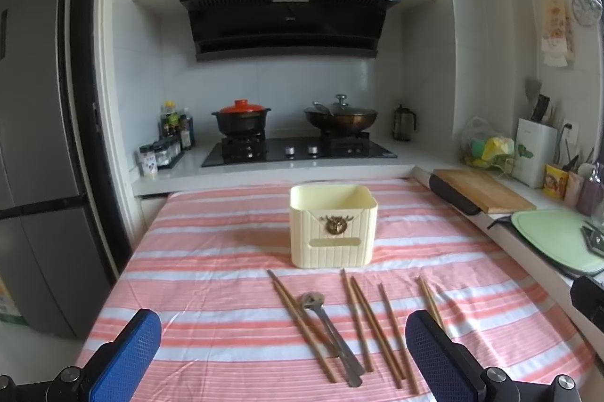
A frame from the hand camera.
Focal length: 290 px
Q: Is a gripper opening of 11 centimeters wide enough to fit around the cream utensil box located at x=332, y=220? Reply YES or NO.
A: NO.
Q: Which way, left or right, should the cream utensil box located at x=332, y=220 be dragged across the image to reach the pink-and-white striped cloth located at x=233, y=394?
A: Left.
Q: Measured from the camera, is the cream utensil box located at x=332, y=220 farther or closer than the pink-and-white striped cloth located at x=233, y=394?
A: Farther.
